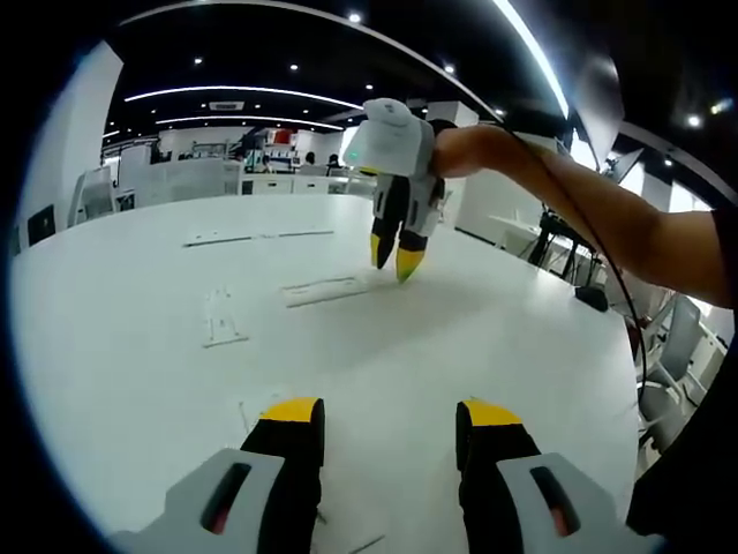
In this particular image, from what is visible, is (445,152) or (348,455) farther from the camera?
(445,152)

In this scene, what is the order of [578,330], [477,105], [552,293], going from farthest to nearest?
[477,105], [552,293], [578,330]

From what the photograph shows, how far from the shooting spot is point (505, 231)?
208.4 cm

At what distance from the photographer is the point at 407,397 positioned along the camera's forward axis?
146mm

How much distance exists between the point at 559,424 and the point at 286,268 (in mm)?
322

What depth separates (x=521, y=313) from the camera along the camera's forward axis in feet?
0.943

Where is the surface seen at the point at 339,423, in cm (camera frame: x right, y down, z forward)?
(-2.5, 7.7, 11.9)

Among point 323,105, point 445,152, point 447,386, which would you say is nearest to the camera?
point 447,386

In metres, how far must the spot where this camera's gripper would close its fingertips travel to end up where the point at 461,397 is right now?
0.068

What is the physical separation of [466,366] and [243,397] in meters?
0.163

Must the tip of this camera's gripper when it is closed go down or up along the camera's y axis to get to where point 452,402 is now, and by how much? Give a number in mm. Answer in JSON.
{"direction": "down", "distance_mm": 29}

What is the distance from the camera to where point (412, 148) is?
0.202 meters

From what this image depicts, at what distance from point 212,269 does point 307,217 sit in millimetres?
332

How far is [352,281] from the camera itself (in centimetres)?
28.3

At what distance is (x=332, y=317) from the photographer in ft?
0.691

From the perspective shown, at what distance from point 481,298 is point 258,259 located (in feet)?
0.986

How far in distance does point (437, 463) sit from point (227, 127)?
7.306m

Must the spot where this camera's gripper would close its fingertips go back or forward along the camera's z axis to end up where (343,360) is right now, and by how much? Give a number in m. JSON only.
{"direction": "forward", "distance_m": 0.042}

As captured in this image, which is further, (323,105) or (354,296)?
(323,105)

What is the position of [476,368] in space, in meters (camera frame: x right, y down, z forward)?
(0.075, 0.068, 0.180)

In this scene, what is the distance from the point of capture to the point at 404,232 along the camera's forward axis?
0.267 m

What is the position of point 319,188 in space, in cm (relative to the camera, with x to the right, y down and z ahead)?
(-66.2, -98.6, 231.7)

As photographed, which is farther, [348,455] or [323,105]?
[323,105]

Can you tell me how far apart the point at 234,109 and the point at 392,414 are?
6794 mm

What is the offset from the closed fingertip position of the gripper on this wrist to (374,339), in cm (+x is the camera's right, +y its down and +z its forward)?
(-0.6, -0.6, 6.9)

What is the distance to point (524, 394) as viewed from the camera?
15.7cm

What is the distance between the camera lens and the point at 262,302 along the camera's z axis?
207 mm
